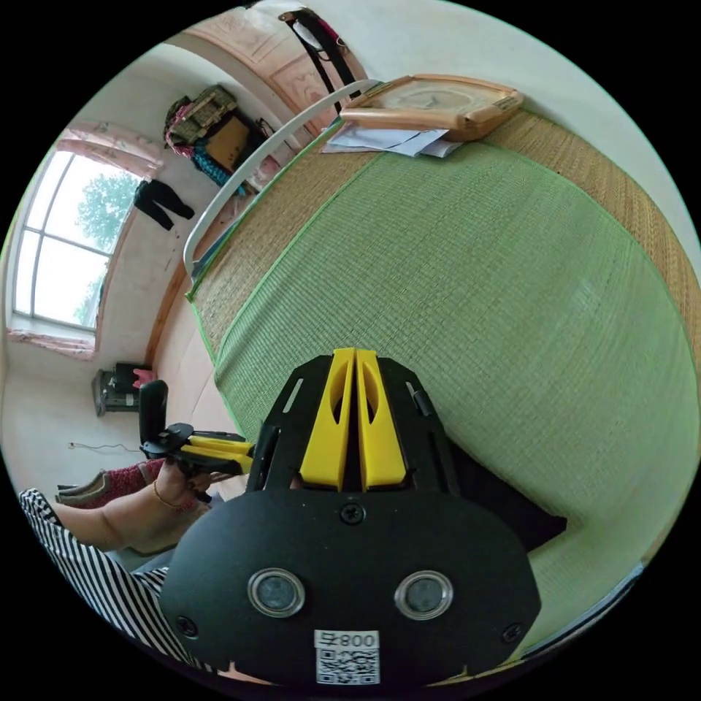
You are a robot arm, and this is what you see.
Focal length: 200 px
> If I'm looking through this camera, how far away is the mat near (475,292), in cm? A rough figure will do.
23 cm
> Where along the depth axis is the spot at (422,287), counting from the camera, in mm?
262 mm
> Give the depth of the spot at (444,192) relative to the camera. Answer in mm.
254 mm
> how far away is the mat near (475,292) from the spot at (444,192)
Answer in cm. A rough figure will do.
20 cm
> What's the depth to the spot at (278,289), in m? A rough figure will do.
0.36 m
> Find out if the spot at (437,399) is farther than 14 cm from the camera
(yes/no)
yes
